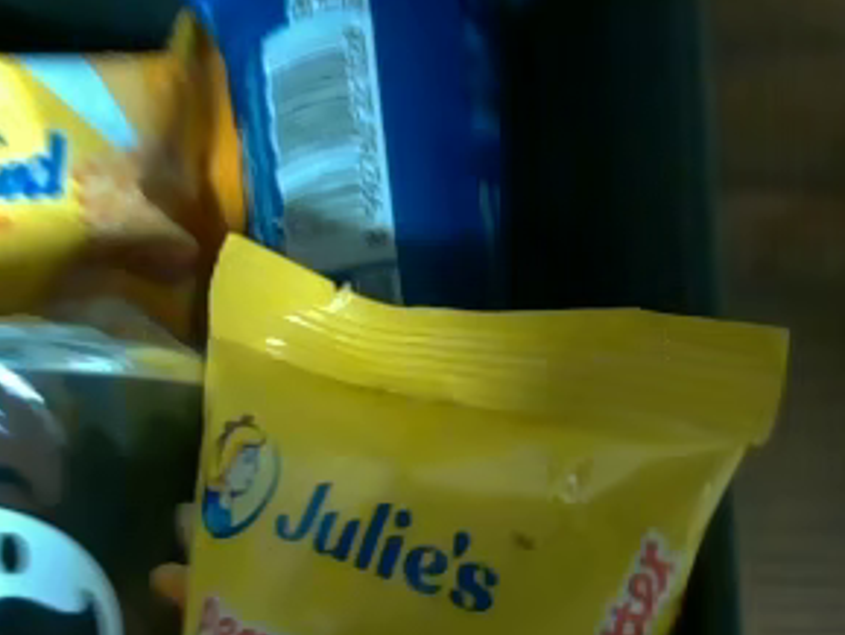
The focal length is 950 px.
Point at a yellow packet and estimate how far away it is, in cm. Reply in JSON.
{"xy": [472, 460], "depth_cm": 9.4}
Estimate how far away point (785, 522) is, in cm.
16.3
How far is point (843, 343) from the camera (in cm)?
16.6
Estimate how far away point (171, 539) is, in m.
0.109
